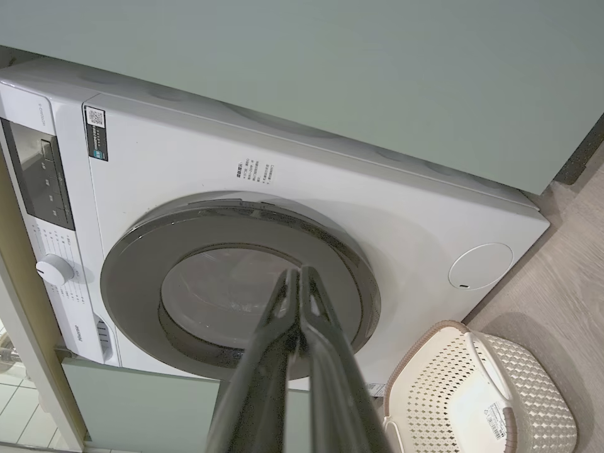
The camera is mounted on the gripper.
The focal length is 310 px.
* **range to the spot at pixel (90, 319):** 61 centimeters
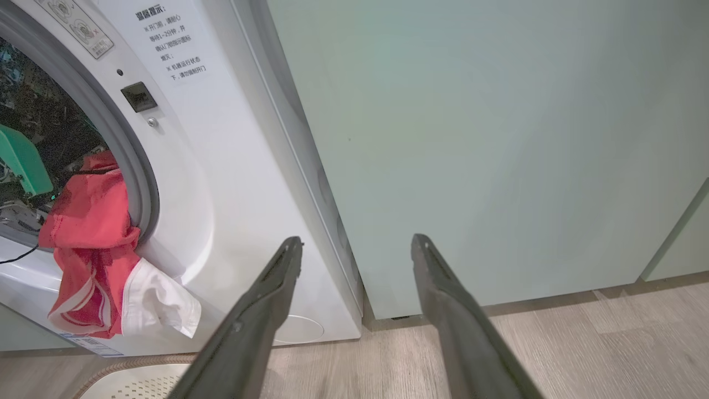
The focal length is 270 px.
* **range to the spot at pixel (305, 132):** 26 centimeters
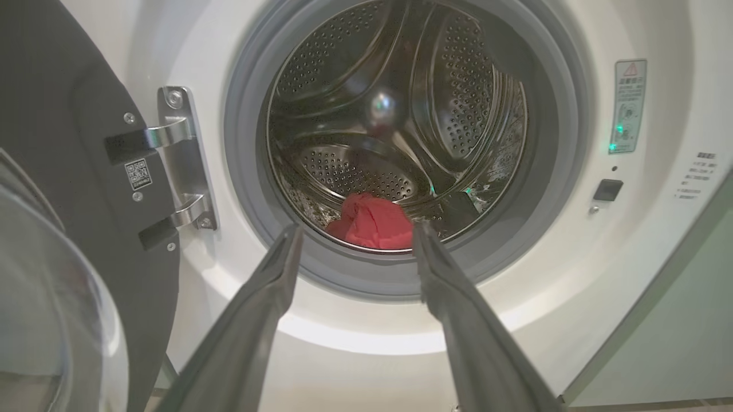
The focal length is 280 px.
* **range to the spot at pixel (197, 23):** 20 centimeters
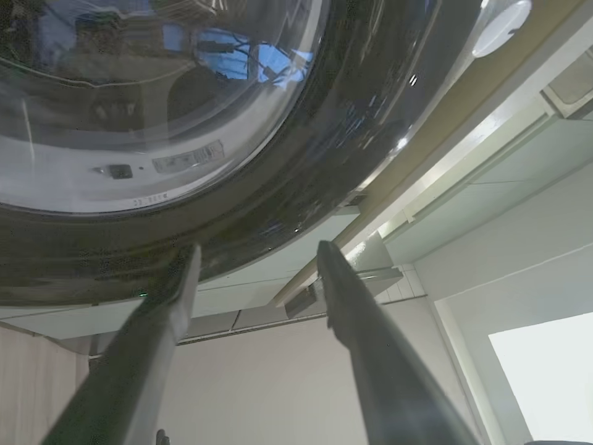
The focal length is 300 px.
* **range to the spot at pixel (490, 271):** 181 centimeters
